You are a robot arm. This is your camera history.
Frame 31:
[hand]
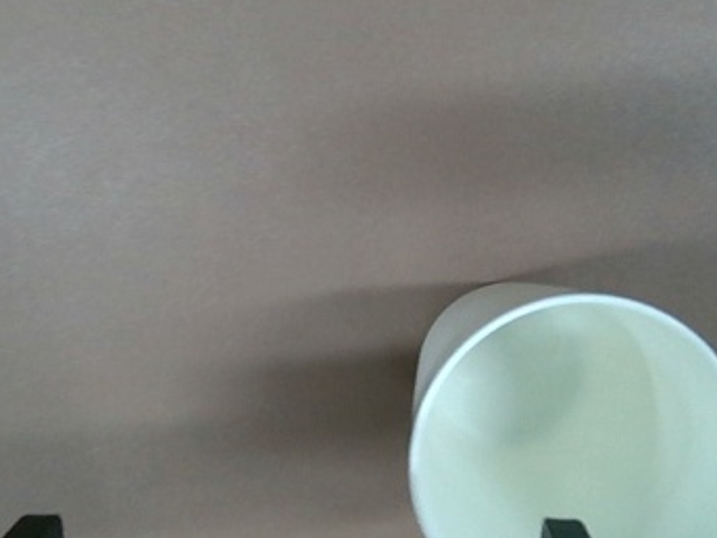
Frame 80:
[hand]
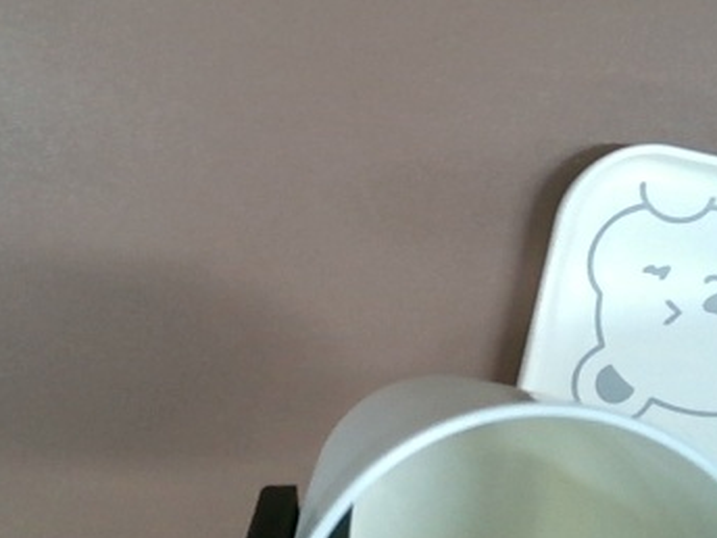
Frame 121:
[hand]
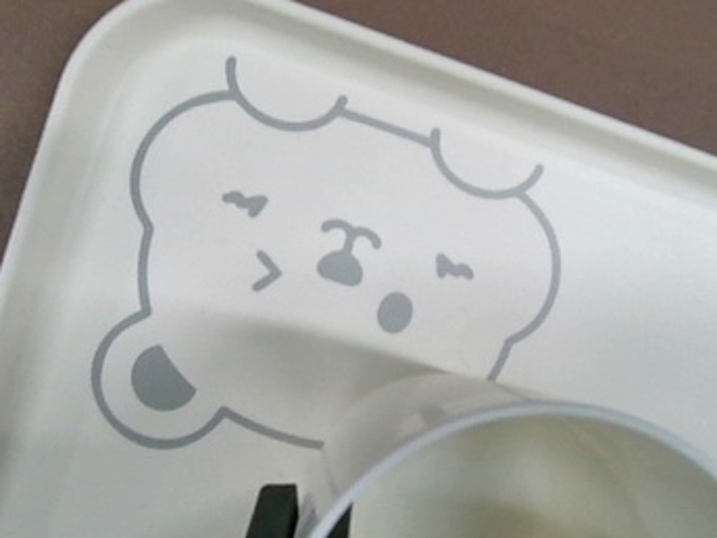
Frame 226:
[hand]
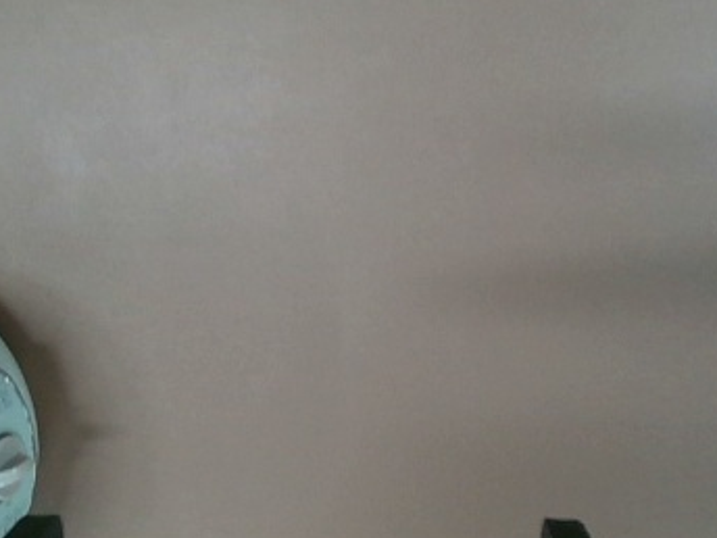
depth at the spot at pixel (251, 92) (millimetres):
525
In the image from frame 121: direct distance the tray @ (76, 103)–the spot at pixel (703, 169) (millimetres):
144
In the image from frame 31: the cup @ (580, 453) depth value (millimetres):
254
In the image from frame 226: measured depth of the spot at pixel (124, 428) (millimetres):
569
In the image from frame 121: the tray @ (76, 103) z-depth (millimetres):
171
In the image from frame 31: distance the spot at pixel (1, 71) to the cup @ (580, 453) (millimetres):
215
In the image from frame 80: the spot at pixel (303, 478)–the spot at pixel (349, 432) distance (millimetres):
135
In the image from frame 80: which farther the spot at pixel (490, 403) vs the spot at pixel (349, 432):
spot at pixel (349, 432)
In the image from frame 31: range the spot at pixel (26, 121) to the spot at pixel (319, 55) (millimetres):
93
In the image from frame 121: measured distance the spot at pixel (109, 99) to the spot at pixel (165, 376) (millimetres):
64
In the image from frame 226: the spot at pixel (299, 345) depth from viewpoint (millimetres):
552
